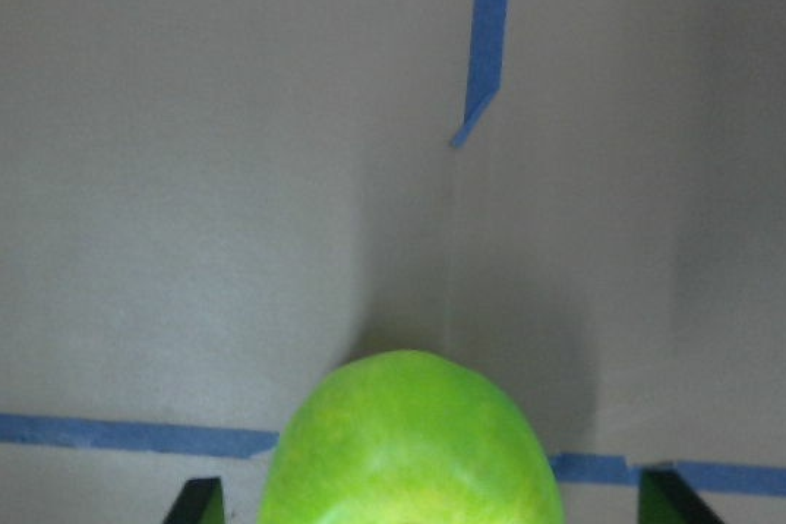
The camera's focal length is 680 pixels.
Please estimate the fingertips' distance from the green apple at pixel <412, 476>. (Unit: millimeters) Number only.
10
